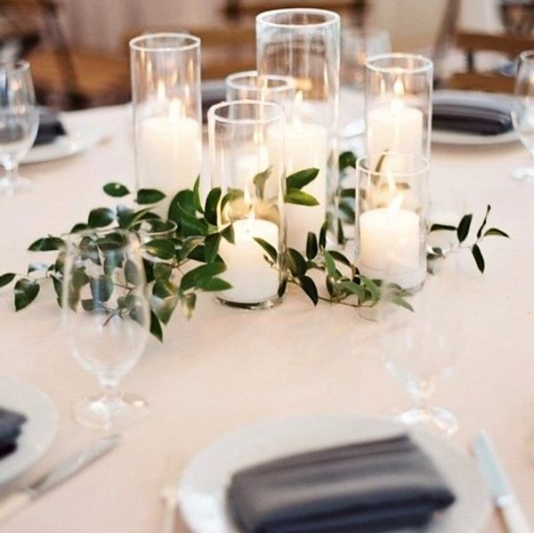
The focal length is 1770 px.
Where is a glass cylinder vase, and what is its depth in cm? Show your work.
Pixel: (310, 107)
Endpoints: (297, 9), (317, 231)
Size in the image = √((317 − 297)² + (231 − 9)²) = 223 px
Actual size ≈ 27.3 cm
Distance from the camera = focal length × actual size / size in the image = 1770 × 27.3 / 223 = 216.7 cm
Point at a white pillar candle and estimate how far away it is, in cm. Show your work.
Pixel: (302, 158)
Endpoints: (299, 121), (304, 246)
Size in the image = √((304 − 299)² + (246 − 121)²) = 125 px
Actual size ≈ 15.2 cm
Distance from the camera = focal length × actual size / size in the image = 1770 × 15.2 / 125 = 215.2 cm
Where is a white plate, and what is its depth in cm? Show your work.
Pixel: (67, 143)
Endpoints: (22, 162), (102, 130)
Size in the image = √((102 − 22)² + (162 − 130)²) = 86 px
Actual size ≈ 12.6 cm
Distance from the camera = focal length × actual size / size in the image = 1770 × 12.6 / 86 = 259.3 cm
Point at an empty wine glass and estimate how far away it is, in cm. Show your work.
Pixel: (106, 320)
Endpoints: (101, 231), (111, 429)
Size in the image = √((111 − 101)² + (429 − 231)²) = 198 px
Actual size ≈ 20.4 cm
Distance from the camera = focal length × actual size / size in the image = 1770 × 20.4 / 198 = 182.4 cm
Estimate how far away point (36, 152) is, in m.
2.549
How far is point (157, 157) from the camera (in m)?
2.209
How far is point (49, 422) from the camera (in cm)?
179.5
